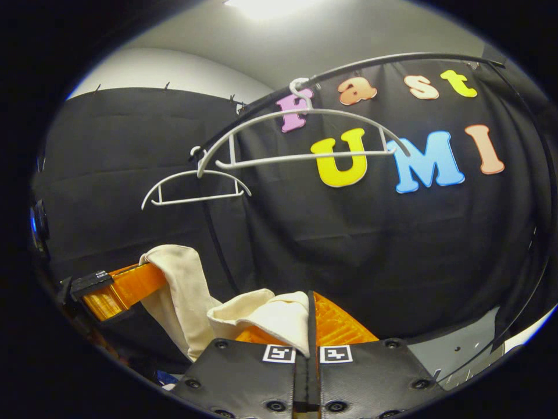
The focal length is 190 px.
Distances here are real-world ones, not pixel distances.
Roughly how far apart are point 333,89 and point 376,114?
0.361 m

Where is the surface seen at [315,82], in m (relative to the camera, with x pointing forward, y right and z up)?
(0.262, 0.054, 0.265)

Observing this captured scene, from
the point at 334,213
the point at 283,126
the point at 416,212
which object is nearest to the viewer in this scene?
the point at 416,212

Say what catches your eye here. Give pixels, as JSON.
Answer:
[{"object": "cream garment", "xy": [265, 316]}]

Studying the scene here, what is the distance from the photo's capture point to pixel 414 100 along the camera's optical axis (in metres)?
0.605

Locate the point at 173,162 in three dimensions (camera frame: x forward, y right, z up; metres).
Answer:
(0.861, -0.578, 0.286)

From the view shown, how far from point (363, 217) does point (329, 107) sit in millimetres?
727

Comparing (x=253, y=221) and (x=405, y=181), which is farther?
(x=253, y=221)

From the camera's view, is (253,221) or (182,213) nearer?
(182,213)

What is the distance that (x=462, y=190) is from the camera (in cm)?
50.1

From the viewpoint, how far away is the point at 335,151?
2.889ft

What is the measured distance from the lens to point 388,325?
656 mm

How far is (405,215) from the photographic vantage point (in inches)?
25.87

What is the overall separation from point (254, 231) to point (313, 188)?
458 mm

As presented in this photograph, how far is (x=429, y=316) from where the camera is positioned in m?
0.544

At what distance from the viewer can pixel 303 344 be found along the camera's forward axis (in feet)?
0.219

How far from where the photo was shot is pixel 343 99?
84.5 centimetres

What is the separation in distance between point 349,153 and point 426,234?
0.628 meters
